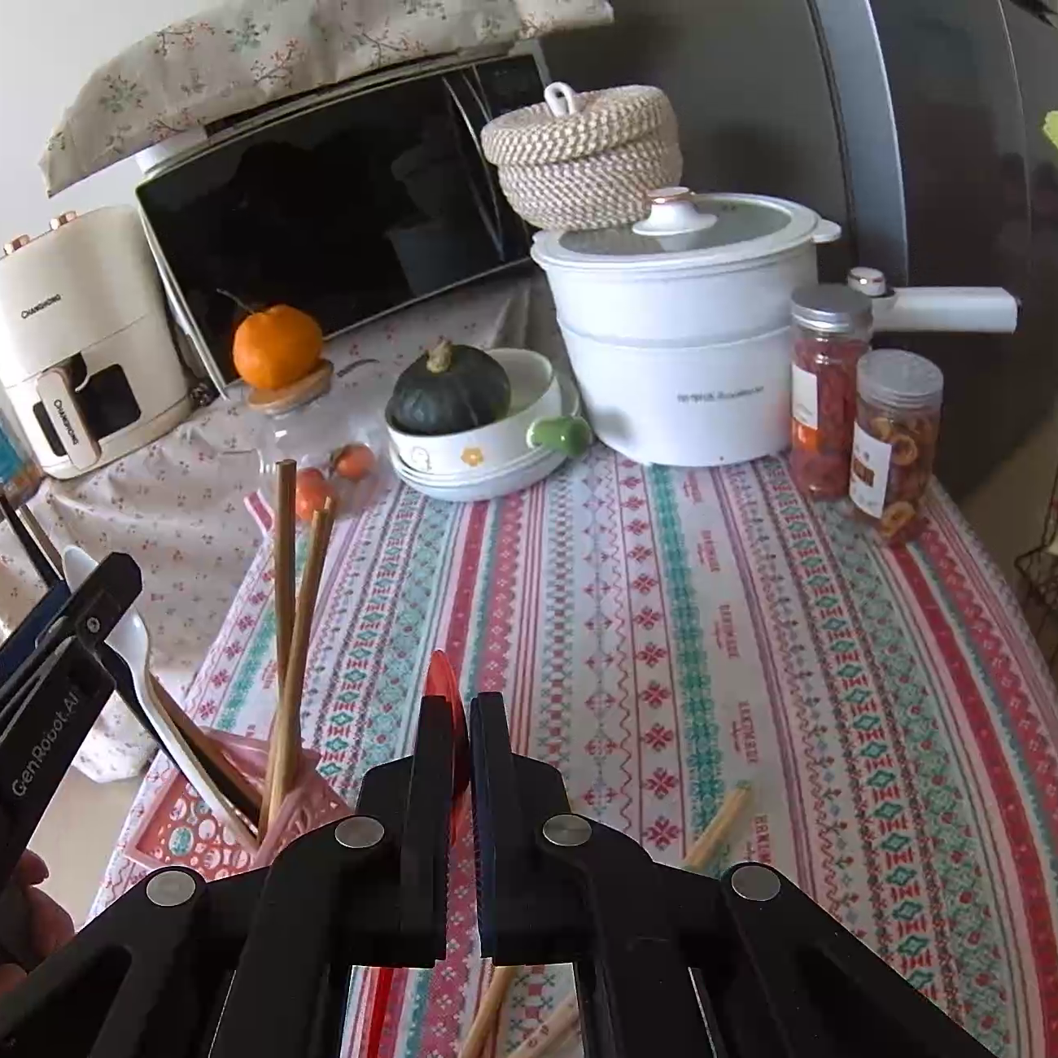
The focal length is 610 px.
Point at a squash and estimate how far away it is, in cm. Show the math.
Position in the image: (455, 387)
Endpoints: (391, 394), (508, 378)
Apparent size = sqrt((508 - 391)^2 + (394 - 378)^2) = 118 px
True size ≈ 9.8 cm
Distance from the camera = focal length * true size / apparent size = 610 * 9.8 / 118 = 50.7 cm
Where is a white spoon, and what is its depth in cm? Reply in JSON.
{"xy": [129, 637], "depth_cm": 19.2}
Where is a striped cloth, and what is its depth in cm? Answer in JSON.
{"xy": [676, 637], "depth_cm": 34.6}
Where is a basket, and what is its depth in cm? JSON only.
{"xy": [581, 159], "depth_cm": 38.7}
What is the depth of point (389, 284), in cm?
61.0
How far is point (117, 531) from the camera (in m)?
0.661
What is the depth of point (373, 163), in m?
0.529
